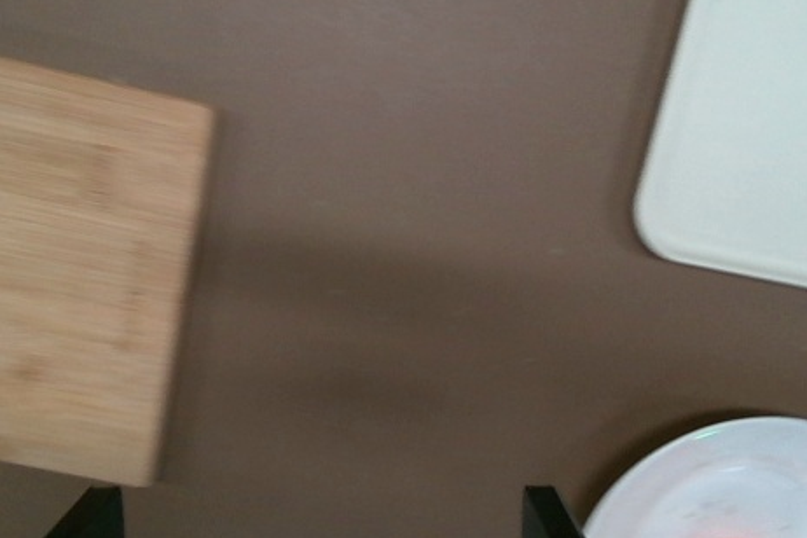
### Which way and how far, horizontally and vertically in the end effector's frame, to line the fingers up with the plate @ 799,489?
Aligning the claw with the plate @ 799,489 in the tool frame takes 28.9 cm to the right and 11.9 cm down.

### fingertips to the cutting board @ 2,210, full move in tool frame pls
Roughly 19.9 cm to the left, 6.2 cm up and 22.7 cm forward.

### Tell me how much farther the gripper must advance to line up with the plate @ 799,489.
Around 26.0 cm to go.

